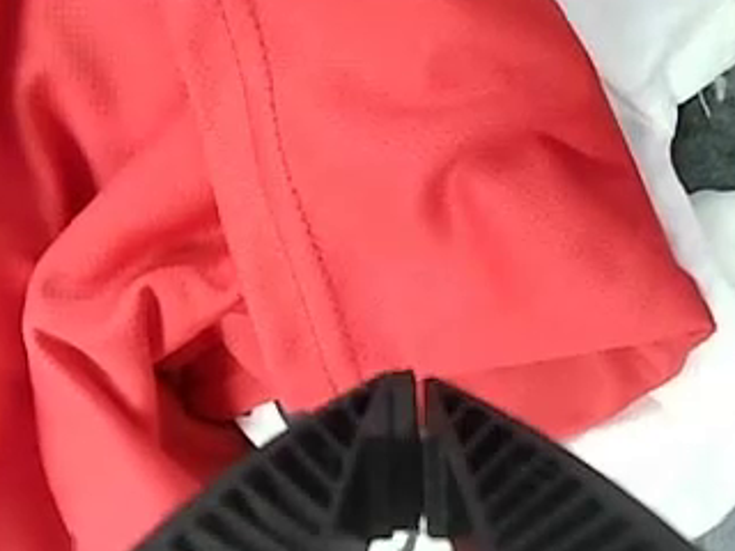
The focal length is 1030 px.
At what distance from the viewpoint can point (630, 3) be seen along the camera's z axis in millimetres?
203

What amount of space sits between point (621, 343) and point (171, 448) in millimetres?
99

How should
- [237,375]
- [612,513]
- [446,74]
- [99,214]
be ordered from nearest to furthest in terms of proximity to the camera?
[612,513], [446,74], [99,214], [237,375]

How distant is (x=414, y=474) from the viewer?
123mm

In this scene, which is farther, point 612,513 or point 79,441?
point 79,441

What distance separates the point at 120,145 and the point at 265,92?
4.3cm

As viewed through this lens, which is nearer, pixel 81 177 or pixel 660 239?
pixel 660 239

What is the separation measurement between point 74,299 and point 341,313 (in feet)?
0.170

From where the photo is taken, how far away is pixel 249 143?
0.193 meters

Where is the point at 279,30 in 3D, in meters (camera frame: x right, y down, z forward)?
(-0.016, -0.043, 0.184)

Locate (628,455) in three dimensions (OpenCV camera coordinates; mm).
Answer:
(53, 37, 210)

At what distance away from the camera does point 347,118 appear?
18.7 centimetres

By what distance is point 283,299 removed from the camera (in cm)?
20.1

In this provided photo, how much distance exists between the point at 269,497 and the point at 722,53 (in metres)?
0.150

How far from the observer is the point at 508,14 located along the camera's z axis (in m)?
0.184

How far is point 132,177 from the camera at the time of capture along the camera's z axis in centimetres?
20.6

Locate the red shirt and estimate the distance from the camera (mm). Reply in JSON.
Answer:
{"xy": [364, 132], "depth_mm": 187}

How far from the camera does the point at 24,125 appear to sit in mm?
212
